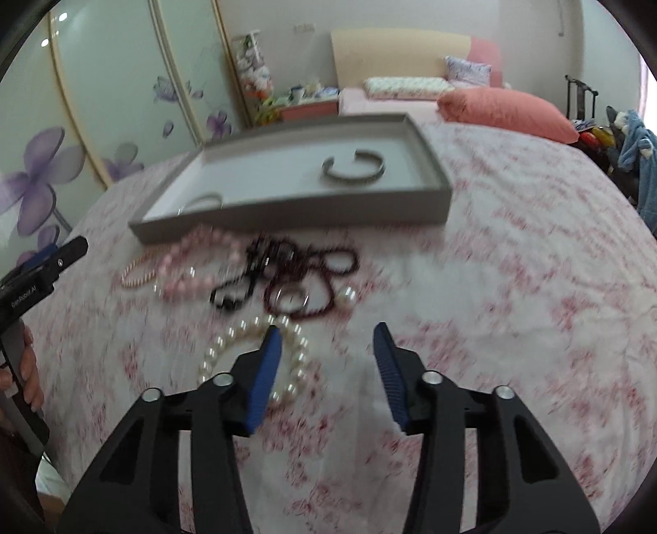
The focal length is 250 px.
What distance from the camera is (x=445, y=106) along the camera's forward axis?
110.6 centimetres

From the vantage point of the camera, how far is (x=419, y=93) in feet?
4.43

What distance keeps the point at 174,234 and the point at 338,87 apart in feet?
7.03

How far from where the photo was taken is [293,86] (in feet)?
5.84

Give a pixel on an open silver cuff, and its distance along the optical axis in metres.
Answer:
(353,170), 0.259 metres

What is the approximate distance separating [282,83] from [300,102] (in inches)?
15.56

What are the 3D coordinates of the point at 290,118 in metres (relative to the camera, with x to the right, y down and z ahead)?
(-0.297, -1.160, 1.725)

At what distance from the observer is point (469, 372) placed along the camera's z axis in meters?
0.11

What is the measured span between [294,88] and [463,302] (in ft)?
7.19

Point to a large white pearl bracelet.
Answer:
(213, 353)

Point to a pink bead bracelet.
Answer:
(205, 263)

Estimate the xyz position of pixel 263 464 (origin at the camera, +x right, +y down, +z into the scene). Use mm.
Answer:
(-33, 102, 98)

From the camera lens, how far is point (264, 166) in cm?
30.1

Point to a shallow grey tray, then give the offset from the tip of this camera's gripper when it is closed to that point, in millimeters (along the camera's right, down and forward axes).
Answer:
[286,215], offset (-33, -77, 65)

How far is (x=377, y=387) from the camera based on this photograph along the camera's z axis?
0.12 metres

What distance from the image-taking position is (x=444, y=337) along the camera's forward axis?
5.14 inches

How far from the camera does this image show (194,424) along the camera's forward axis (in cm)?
5.1

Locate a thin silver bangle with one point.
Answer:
[202, 201]

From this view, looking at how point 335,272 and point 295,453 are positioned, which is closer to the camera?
point 295,453

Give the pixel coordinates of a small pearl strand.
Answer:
(137, 273)

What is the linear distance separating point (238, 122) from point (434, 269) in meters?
2.28

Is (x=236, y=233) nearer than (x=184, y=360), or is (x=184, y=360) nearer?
(x=184, y=360)

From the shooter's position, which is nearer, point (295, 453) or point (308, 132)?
point (295, 453)
